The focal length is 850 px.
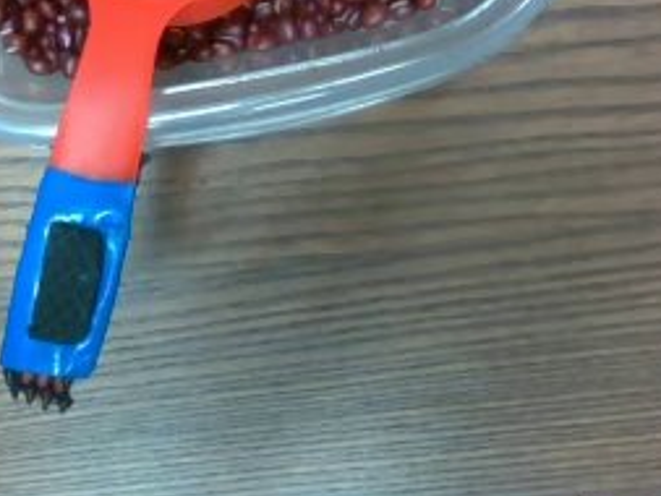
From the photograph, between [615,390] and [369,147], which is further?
[615,390]

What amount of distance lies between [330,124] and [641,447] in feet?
0.47

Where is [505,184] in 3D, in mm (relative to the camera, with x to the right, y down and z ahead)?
(51, -19, 273)

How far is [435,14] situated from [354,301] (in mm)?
100

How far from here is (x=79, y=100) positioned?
182 millimetres

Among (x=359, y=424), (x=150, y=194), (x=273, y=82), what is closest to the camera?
(x=273, y=82)

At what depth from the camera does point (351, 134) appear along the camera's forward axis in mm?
267

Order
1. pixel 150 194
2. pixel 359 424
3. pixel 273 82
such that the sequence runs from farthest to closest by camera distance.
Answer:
pixel 359 424
pixel 150 194
pixel 273 82

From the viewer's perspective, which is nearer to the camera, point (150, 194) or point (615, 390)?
point (150, 194)

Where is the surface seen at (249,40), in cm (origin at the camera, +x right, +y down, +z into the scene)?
(-2.2, -5.6, 22.7)

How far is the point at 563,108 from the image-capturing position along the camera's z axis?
26.9 centimetres

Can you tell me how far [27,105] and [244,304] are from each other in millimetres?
111

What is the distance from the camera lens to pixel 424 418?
0.955 ft

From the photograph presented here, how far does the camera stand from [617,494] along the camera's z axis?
0.30 m

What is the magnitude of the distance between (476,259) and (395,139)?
0.150 feet

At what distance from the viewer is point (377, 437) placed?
29.2cm

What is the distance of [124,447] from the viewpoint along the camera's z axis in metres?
0.29

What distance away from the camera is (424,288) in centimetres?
28.0

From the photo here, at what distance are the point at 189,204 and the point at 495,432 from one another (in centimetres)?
12.4

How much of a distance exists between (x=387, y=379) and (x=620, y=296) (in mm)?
75

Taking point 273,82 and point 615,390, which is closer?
point 273,82

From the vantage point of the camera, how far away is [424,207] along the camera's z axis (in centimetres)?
27.4

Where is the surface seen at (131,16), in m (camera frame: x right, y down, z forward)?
(-0.044, -0.052, 0.186)
